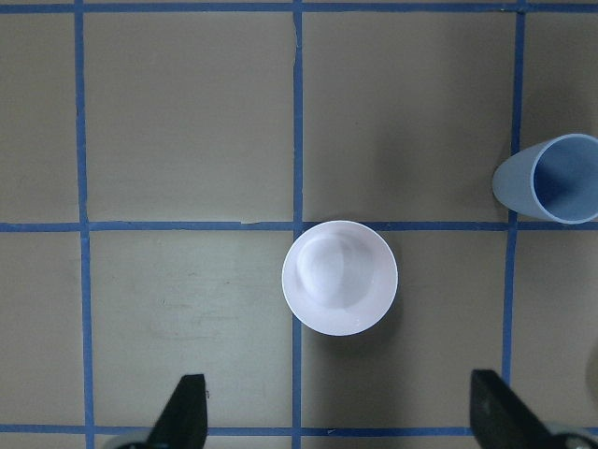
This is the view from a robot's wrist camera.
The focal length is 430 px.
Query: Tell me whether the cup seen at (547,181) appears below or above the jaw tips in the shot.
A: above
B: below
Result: A
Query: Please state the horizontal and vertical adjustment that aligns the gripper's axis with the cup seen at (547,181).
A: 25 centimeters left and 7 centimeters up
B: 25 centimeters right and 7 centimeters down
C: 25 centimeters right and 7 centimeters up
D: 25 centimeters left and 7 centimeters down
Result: C
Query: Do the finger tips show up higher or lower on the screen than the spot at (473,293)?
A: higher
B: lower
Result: B
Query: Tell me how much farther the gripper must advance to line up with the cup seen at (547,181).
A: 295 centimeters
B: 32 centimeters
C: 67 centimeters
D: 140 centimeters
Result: B
